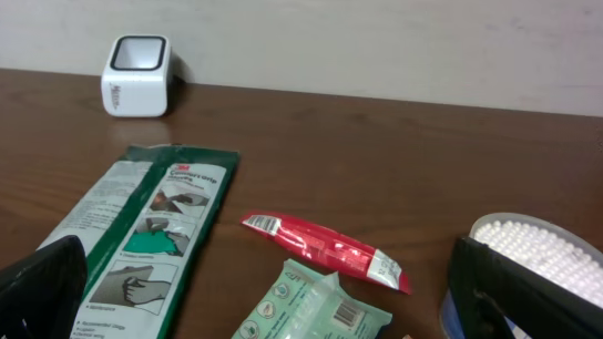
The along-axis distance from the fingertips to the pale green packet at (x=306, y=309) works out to 95 mm.
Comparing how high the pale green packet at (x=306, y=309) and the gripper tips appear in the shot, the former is lower.
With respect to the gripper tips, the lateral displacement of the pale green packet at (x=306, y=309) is 28 mm right.
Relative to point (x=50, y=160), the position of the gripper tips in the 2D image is lower.
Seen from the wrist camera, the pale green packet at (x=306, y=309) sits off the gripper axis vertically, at 129 mm down.
